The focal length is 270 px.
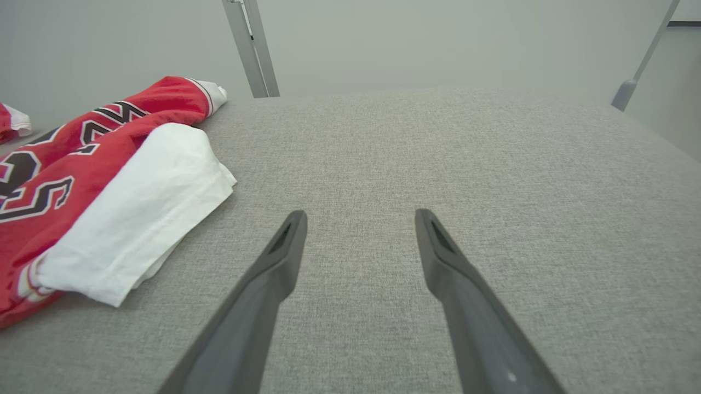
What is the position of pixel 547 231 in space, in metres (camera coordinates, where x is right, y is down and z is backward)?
(0.132, 0.023, -0.177)

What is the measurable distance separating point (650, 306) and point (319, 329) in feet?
0.597

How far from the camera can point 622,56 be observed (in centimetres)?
64.7

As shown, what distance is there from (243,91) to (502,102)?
64.6 cm

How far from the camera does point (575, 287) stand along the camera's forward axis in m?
0.150

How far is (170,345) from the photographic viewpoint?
0.143 meters

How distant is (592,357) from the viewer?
12.6cm

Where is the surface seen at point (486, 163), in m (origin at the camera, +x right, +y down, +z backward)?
(0.118, -0.029, -0.233)

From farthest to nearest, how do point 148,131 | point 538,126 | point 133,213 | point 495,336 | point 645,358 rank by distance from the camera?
1. point 538,126
2. point 148,131
3. point 133,213
4. point 645,358
5. point 495,336

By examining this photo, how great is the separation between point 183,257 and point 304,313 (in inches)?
3.74

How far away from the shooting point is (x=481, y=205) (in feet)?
0.646

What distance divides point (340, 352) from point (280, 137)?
0.219 m

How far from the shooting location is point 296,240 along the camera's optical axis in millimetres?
91

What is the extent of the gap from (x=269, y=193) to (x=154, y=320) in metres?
0.110

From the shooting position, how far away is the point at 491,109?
12.23 inches

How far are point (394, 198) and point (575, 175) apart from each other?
15.2 cm

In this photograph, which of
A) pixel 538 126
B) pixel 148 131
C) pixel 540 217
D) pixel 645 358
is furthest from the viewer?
pixel 538 126

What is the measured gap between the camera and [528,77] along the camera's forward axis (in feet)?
2.270

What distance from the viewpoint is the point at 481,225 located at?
184mm

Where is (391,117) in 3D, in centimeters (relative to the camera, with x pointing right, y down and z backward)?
(4.7, -9.1, -30.8)

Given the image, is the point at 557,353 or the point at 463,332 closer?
the point at 463,332

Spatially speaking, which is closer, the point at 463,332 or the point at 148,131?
the point at 463,332

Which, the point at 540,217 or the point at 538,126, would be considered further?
the point at 538,126
